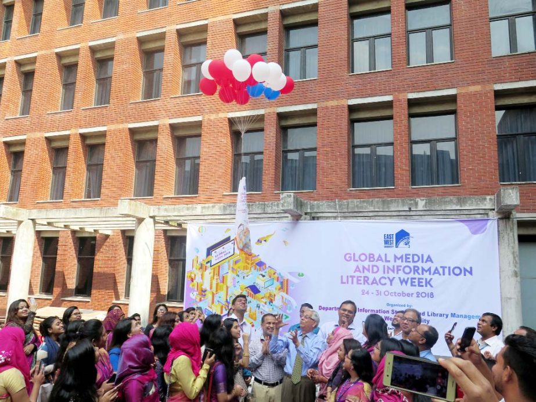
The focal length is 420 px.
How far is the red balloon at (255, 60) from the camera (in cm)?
857.8
